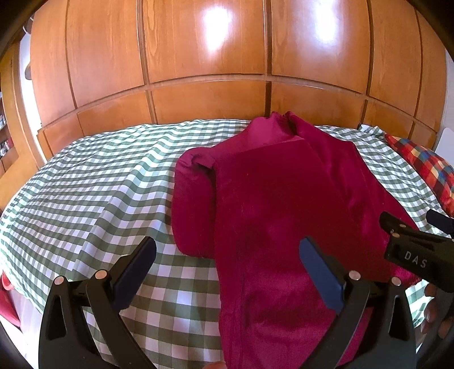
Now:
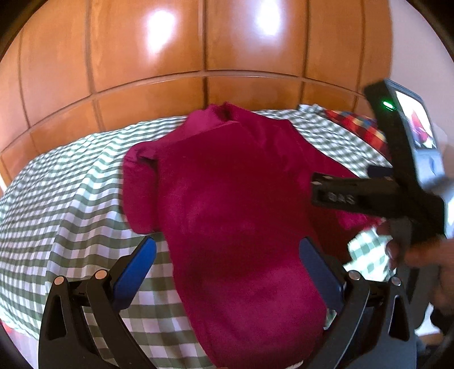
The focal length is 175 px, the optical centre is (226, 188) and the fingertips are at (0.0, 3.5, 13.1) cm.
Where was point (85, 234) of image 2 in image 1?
[122, 238]
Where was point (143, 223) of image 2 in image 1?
[191, 243]
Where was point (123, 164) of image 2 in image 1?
[176, 167]
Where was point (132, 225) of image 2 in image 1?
[177, 241]
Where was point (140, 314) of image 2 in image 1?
[170, 338]
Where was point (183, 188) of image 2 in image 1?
[241, 209]
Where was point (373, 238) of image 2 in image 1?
[413, 292]
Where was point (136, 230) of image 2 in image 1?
[181, 248]
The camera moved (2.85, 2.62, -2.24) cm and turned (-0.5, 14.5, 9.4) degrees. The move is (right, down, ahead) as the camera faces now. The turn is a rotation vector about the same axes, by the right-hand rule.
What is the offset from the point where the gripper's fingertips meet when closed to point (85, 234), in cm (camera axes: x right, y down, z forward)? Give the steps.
Same point in image 1: (122, 238)
Lens distortion: significant, but it mostly cancels in the depth
Corrected for the turn = (122, 238) rotated by (0.5, -14.5, -9.4) degrees = (63, 270)
Disparity in y = 270 - 234 = 36 px
Pixels from centre = 270 - 188 = 82 px
Depth = (focal length * move down - pixels from centre * move ahead) / disparity = (175 * 2.62 - 82 * (-2.24)) / 36 = (458.5 - (-183.68)) / 36 = 642.18 / 36 = 17.8 cm
Right of the camera ≈ -19.8 cm
Down from the camera ≈ 6.4 cm
From the fingertips = (right, down, depth) - fingertips = (-19.8, 6.4, 17.8) - (0.0, 3.5, 13.1) = (-19.8, 2.9, 4.7) cm
If I closed now, would that point be between the fingertips? no
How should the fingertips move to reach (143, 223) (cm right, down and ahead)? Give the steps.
Same point in image 1: (191, 243)
Lens distortion: small
Corrected for the turn = (191, 243) rotated by (0.5, -14.5, -9.4) degrees = (152, 255)
Disparity in y = 255 - 223 = 32 px
Pixels from centre = 255 - 188 = 67 px
Depth = (focal length * move down - pixels from centre * move ahead) / disparity = (175 * 2.62 - 67 * (-2.24)) / 32 = (458.5 - (-150.08)) / 32 = 608.58 / 32 = 19.0 cm
Right of the camera ≈ -10.0 cm
Down from the camera ≈ 4.2 cm
From the fingertips = (right, down, depth) - fingertips = (-10.0, 4.2, 19.0) - (0.0, 3.5, 13.1) = (-10.0, 0.7, 5.9) cm
If I closed now, would that point be between the fingertips? no
